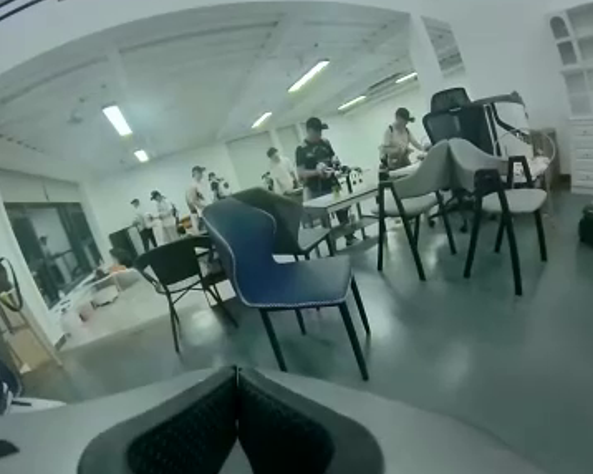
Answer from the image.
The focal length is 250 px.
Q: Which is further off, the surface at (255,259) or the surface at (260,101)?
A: surface at (260,101)
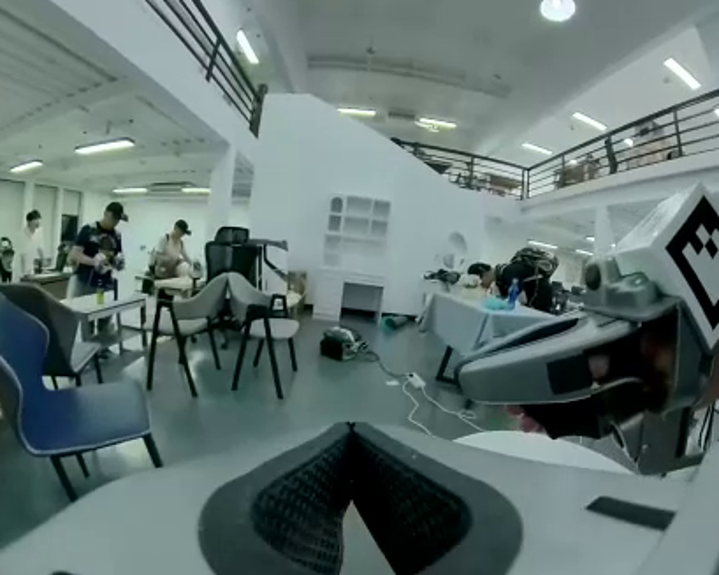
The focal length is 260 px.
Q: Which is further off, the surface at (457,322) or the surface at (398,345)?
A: surface at (398,345)
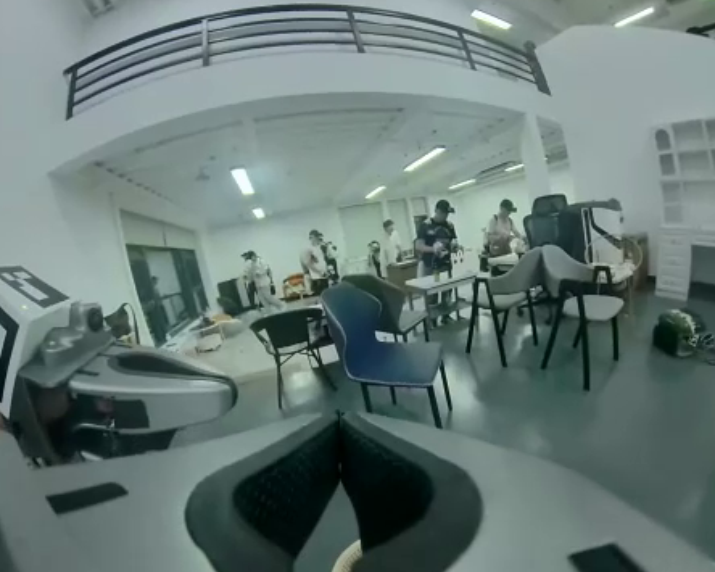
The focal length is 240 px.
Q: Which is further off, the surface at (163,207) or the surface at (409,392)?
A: surface at (163,207)
